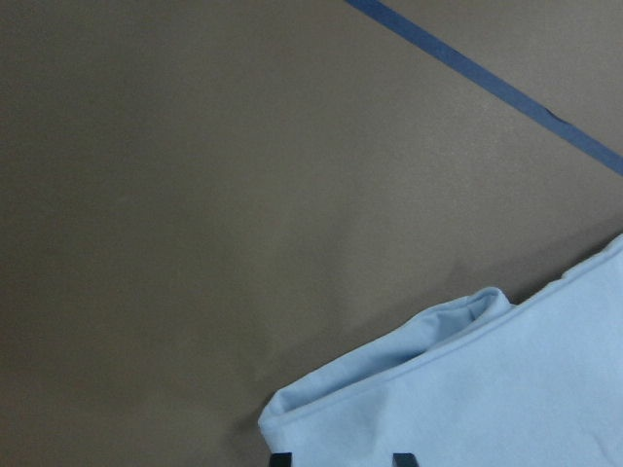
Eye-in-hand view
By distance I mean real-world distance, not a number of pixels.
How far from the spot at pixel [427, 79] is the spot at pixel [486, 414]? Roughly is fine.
6 in
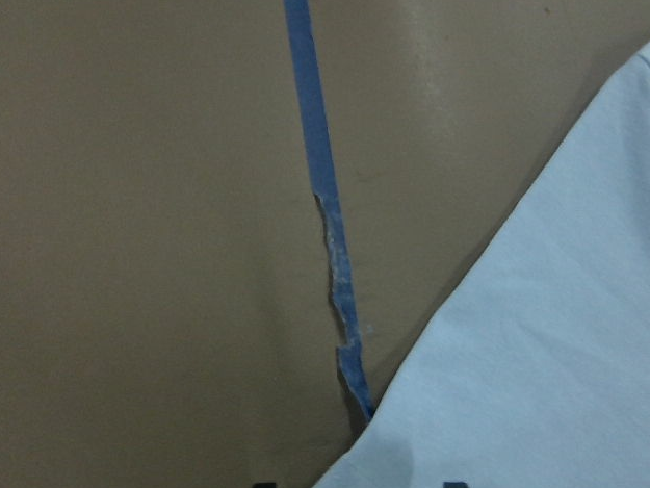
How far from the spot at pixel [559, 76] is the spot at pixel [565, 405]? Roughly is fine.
6 in
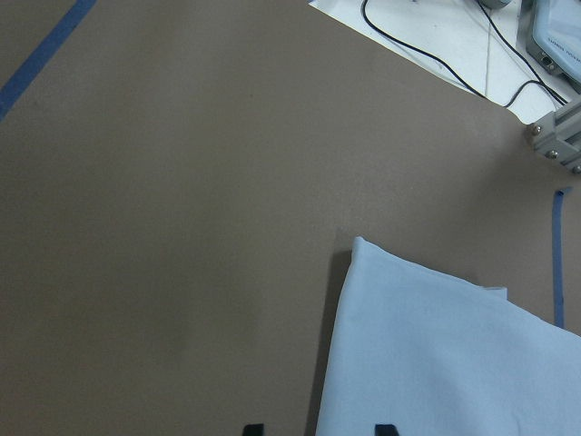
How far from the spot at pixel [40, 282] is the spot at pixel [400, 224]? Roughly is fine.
9 in
